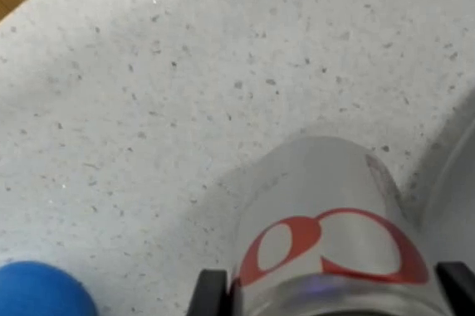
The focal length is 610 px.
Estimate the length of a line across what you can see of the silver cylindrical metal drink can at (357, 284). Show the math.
Actual span ~ 4.9 cm
Edges: (234, 284), (437, 284)
Apparent span = 437 - 234 = 203 px
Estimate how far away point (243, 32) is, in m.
0.22
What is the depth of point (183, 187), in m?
0.25
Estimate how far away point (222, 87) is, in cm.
23.1
